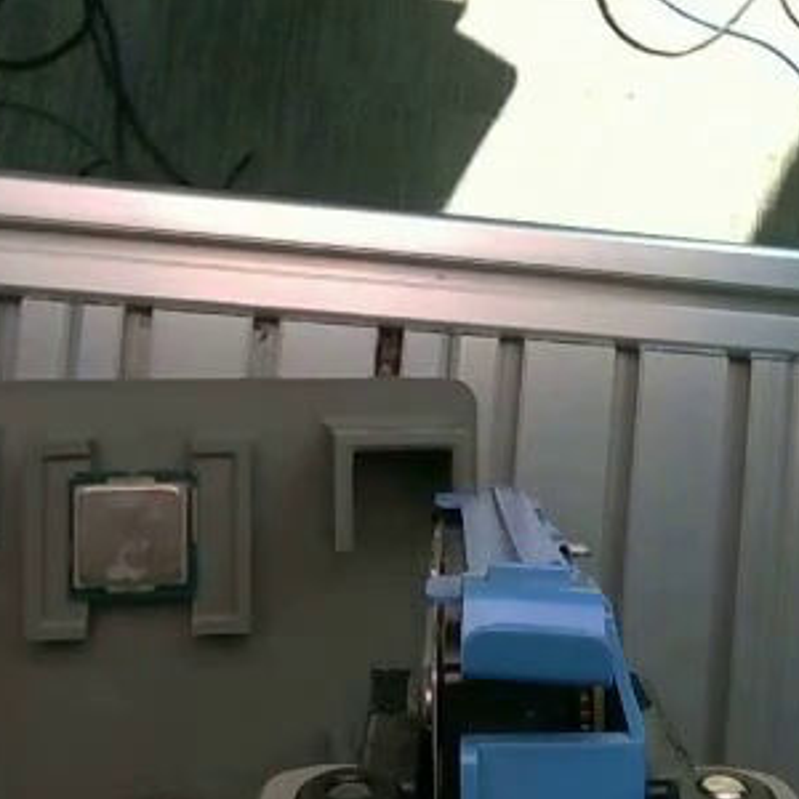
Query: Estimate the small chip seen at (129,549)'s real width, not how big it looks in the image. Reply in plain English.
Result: Measured across, the small chip seen at (129,549) comes to 3.3 cm.
